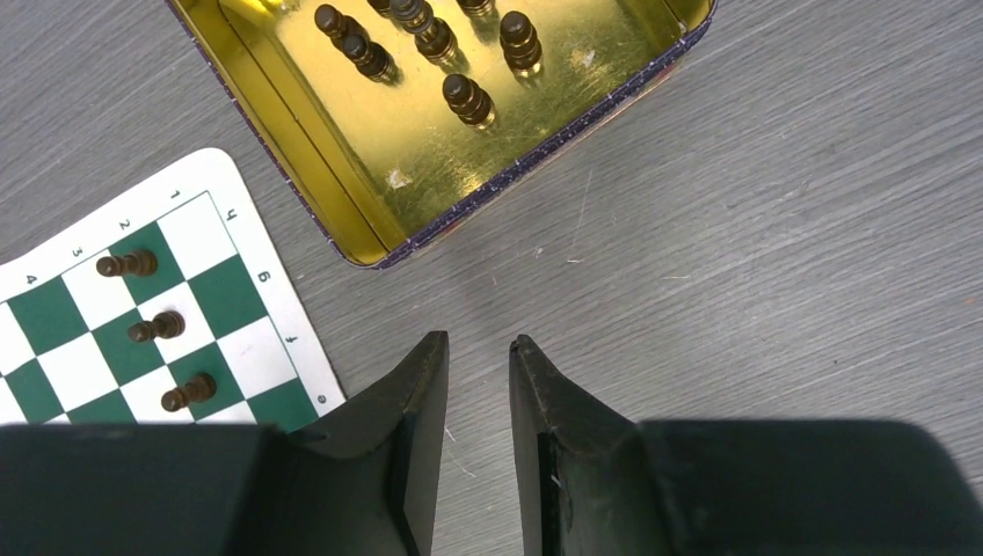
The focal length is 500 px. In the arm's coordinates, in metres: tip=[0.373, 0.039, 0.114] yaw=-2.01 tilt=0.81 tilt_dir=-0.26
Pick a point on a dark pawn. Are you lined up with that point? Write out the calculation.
Dark pawn: at (138, 263)
Going straight down, the gripper lands at: (516, 304)
Error right in the image ≈ -0.203 m
Error up in the image ≈ 0.021 m
Image right, in the arm's axes = (cos(yaw), sin(yaw)) = (cos(-2.01), sin(-2.01)) = (-0.425, -0.905)
Image up, in the arm's axes = (-sin(yaw), cos(yaw)) = (0.905, -0.425)
Move = error right × image right + error up × image up = -0.203 × (-0.425, -0.905) + 0.021 × (0.905, -0.425) = (0.105, 0.175) m
Target = tip + move = (0.373, 0.039) + (0.105, 0.175) = (0.478, 0.214) m
Distance to move = √(0.105² + 0.175²) = 0.204 m
Lined up (within 0.02 m)? 0.204 ≥ 0.02, so no
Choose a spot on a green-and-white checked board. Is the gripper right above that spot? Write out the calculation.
Green-and-white checked board: at (80, 377)
Going straight down, the gripper lands at: (516, 304)
Error right in the image ≈ -0.260 m
Error up in the image ≈ -0.048 m
Image right, in the arm's axes = (cos(yaw), sin(yaw)) = (cos(-2.01), sin(-2.01)) = (-0.425, -0.905)
Image up, in the arm's axes = (-sin(yaw), cos(yaw)) = (0.905, -0.425)
Move = error right × image right + error up × image up = -0.260 × (-0.425, -0.905) + (-0.048) × (0.905, -0.425) = (0.067, 0.256) m
Target = tip + move = (0.373, 0.039) + (0.067, 0.256) = (0.440, 0.295) m
Distance to move = √(0.067² + 0.256²) = 0.265 m
Lined up (within 0.02 m)? 0.265 ≥ 0.02, so no
